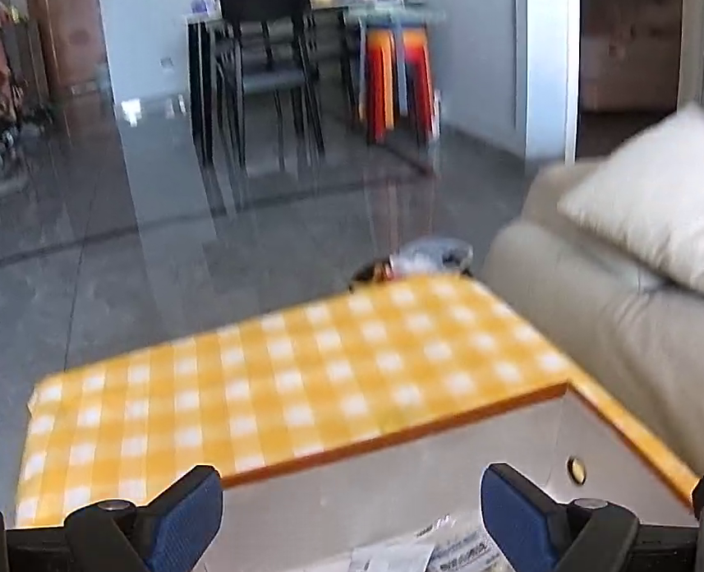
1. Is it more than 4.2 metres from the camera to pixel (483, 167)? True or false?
False.
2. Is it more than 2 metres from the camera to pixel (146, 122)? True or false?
True.
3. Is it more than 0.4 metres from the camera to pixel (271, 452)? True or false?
True.
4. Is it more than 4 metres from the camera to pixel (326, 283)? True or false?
False.
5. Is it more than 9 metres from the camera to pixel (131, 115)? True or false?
False.
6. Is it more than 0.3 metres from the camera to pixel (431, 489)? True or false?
True.
